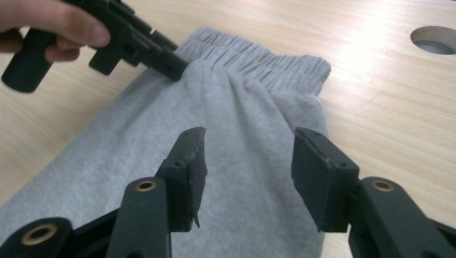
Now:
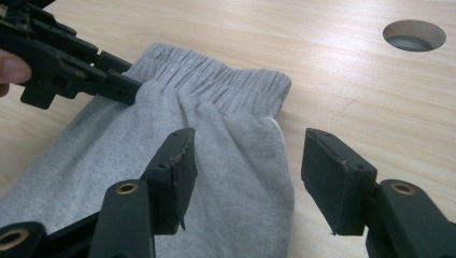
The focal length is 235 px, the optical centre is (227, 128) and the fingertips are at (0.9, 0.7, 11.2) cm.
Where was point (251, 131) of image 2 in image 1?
[296, 105]
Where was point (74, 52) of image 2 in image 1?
[137, 27]
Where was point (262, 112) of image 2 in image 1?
[305, 91]
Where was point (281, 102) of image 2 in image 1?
[321, 84]
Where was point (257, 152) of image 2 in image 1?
[302, 122]
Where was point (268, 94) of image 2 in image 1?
[311, 76]
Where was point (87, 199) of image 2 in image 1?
[141, 156]
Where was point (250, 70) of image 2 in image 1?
[293, 55]
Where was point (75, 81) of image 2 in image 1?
[141, 51]
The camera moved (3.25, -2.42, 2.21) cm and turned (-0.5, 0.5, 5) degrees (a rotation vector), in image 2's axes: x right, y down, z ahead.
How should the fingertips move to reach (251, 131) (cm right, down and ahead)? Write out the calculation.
Same point in image 1: (296, 105)
Lens distortion: small
Corrected for the turn = (296, 105) rotated by (0.5, -0.5, -5) degrees = (291, 97)
Shift in x = 291 - 251 = 40 px
Pixels from centre = 291 - 227 = 64 px
Depth = (focal length · move right - pixels from centre · move ahead) / shift = (235 · 3.25 - 64 · 2.21) / 40 = (763.75 - 141.44) / 40 = 622.31 / 40 = 15.6 cm
Right of the camera = (x - centre x) · depth / focal length = (251 - 227) · 15.6 / 235 = 1.6 cm
Down from the camera = (y - centre y) · depth / focal length = (131 - 128) · 15.6 / 235 = 0.2 cm
From the fingertips = (right, down, depth) - fingertips = (1.6, 0.2, 15.6) - (0.9, 0.7, 11.2) = (0.7, -0.5, 4.4) cm
Between the fingers? no
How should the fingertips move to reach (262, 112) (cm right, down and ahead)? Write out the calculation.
Same point in image 1: (305, 91)
Lens distortion: small
Corrected for the turn = (305, 91) rotated by (0.5, -0.5, -5) degrees = (299, 82)
Shift in x = 299 - 262 = 37 px
Pixels from centre = 299 - 227 = 72 px
Depth = (focal length · move right - pixels from centre · move ahead) / shift = (235 · 3.25 - 72 · 2.21) / 37 = (763.75 - 159.12) / 37 = 604.63 / 37 = 16.3 cm
Right of the camera = (x - centre x) · depth / focal length = (262 - 227) · 16.3 / 235 = 2.4 cm
Down from the camera = (y - centre y) · depth / focal length = (112 - 128) · 16.3 / 235 = -1.1 cm
From the fingertips = (right, down, depth) - fingertips = (2.4, -1.1, 16.3) - (0.9, 0.7, 11.2) = (1.5, -1.8, 5.1) cm
Between the fingers? no
